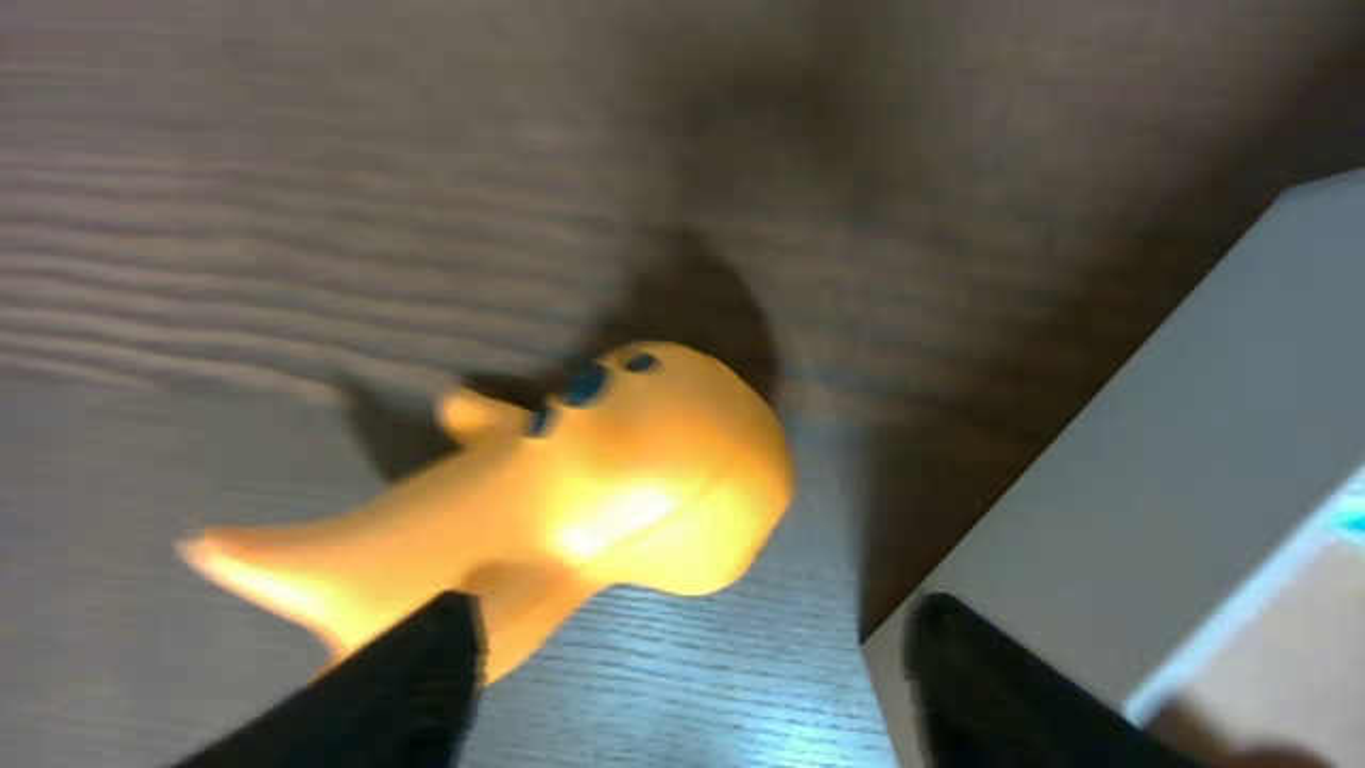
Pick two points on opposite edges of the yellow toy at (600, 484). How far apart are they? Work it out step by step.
Actual size: about 13.7 cm
Opposite edges: (282, 616), (774, 413)
Apparent size = sqrt((774 - 282)^2 + (616 - 413)^2) = 532 px
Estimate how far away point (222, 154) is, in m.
0.230
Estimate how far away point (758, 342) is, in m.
0.218
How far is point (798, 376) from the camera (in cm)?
21.8
